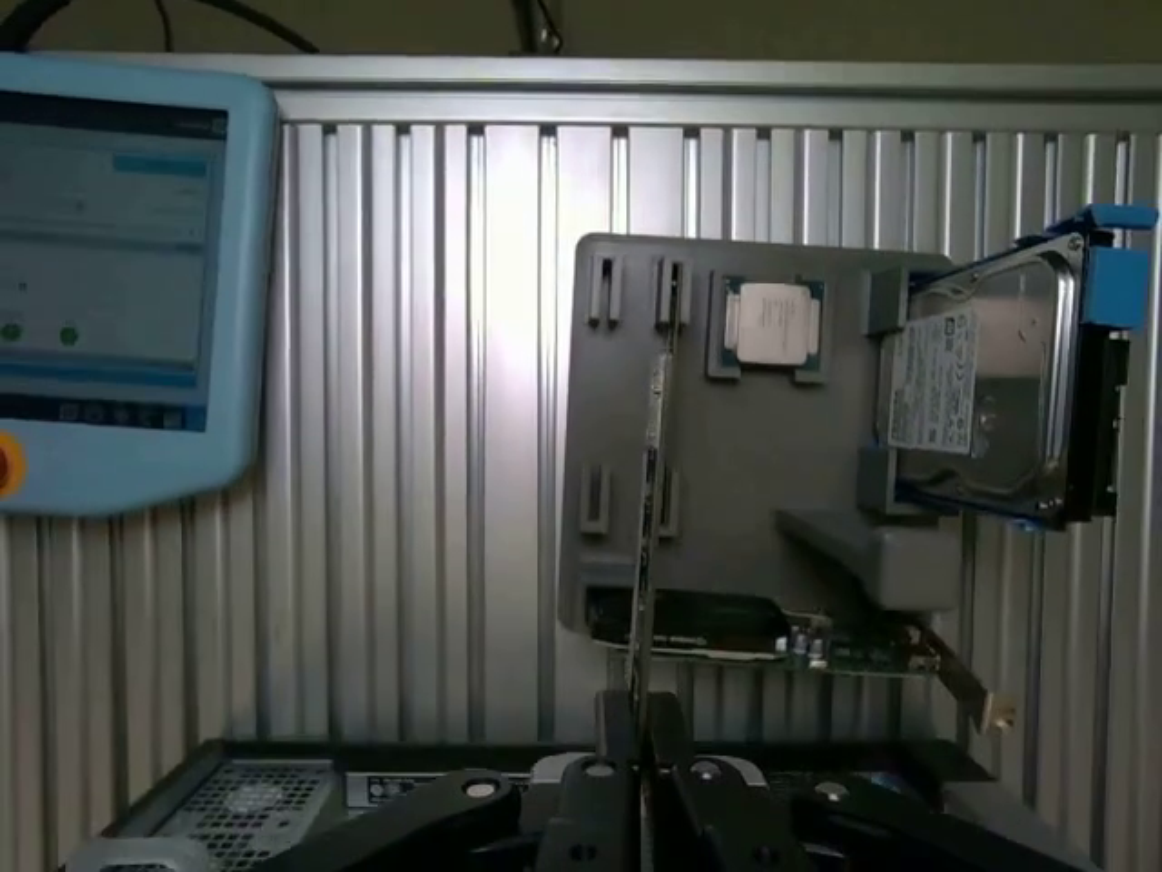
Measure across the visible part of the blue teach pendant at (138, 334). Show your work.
Actual size ≈ 22.3 cm
Endpoints: (138, 66), (138, 507)
Size in the image = 507 - 66 = 441 px
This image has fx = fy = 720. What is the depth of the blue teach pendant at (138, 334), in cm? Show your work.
Depth = focal length * actual size / size in the image = 720 * 22.3 / 441 = 36.4 cm
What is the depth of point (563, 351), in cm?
39.5
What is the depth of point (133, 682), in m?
0.397
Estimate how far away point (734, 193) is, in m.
0.392
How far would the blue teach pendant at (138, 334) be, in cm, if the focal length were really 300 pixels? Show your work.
Depth = focal length * actual size / size in the image = 300 * 22.3 / 441 = 15.2 cm
